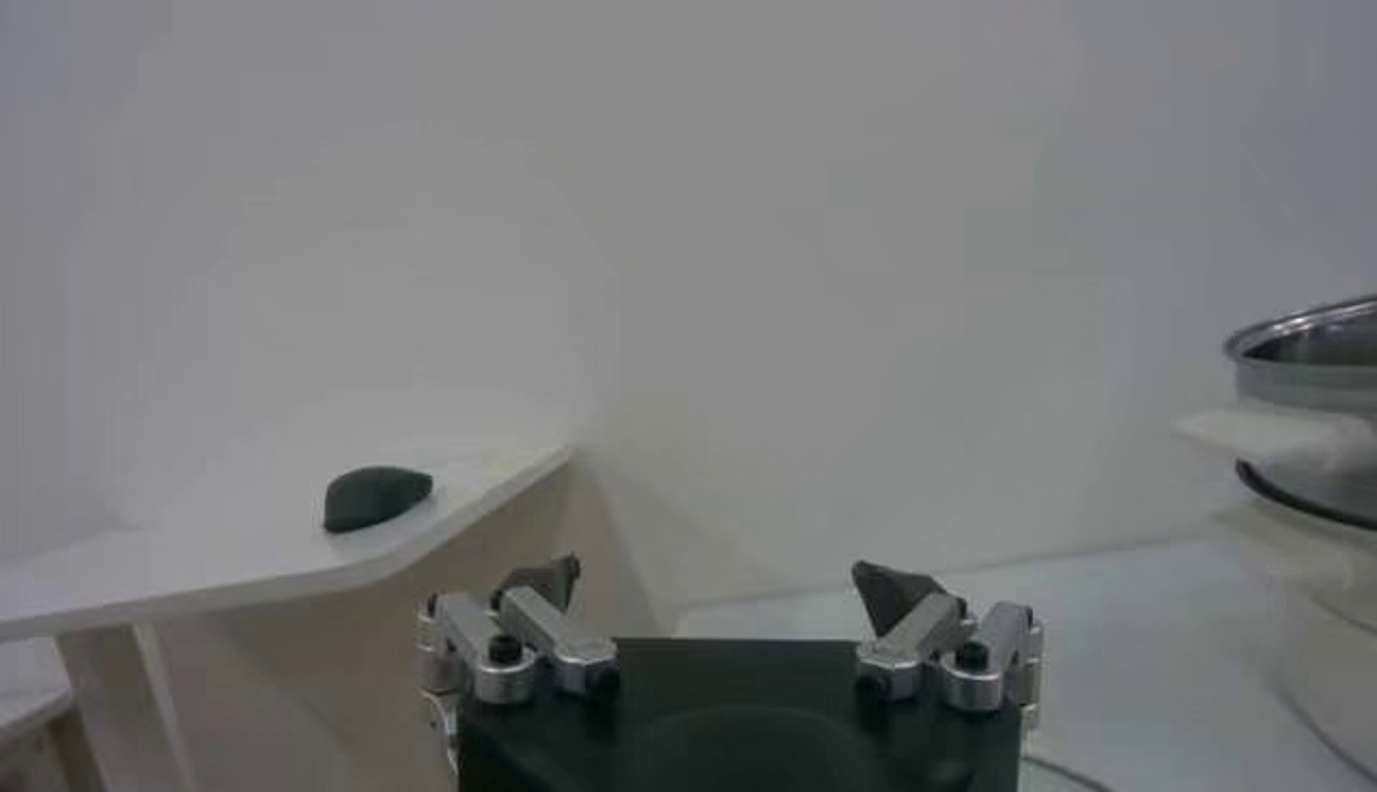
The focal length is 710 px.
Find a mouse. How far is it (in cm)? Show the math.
Pixel: (371, 496)
Opposite edges: (325, 510), (429, 475)
Size in pixels = √((429 - 325)² + (510 - 475)²) = 110 px
Actual size ≈ 8.4 cm
Depth = focal length · actual size / size in pixels = 710 · 8.4 / 110 = 54.2 cm
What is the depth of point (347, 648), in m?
0.87
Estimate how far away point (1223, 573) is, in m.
0.58
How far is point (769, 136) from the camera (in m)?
0.65
